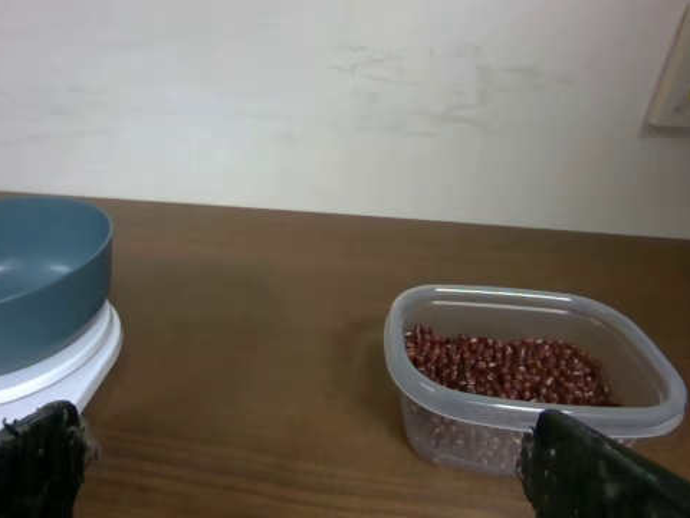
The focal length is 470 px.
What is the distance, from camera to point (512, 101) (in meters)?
0.564

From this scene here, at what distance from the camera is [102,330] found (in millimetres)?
329

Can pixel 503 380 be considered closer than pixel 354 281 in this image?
Yes

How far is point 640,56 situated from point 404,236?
32.5 centimetres

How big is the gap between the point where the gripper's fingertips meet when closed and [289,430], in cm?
23.3

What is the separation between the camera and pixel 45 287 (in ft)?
0.843

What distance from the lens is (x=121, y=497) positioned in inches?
10.16

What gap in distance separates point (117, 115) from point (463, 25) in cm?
43.7

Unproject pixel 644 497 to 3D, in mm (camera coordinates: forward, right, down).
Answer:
(67, 41, 33)

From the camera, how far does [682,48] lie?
52.7 cm

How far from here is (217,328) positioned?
1.314 ft

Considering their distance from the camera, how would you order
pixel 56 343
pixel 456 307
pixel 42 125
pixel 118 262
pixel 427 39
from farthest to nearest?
pixel 42 125 > pixel 427 39 > pixel 118 262 > pixel 456 307 > pixel 56 343

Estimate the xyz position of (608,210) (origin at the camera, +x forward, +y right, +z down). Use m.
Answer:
(0.627, 0.340, -0.062)

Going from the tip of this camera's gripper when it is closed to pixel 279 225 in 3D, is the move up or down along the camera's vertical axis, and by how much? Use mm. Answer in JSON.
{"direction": "up", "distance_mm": 78}

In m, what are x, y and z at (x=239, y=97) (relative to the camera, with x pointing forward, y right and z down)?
(0.569, -0.131, -0.200)

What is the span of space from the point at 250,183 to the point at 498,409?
18.33 inches

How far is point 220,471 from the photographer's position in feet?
0.915

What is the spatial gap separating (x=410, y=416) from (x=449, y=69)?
1.363 ft

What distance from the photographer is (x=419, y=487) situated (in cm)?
28.3

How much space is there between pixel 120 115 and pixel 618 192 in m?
0.646

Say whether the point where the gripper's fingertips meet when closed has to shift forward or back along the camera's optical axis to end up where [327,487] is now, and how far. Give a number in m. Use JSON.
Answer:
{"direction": "forward", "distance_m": 0.183}

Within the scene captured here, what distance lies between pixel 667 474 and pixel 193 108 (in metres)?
0.602

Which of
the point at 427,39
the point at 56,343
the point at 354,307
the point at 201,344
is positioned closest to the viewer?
the point at 56,343

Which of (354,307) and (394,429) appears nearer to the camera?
(394,429)

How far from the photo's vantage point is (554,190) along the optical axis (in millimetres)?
616

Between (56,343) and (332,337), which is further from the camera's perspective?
(332,337)

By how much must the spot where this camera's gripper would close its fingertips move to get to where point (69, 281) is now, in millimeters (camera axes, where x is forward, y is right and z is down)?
(176, -160, -21)
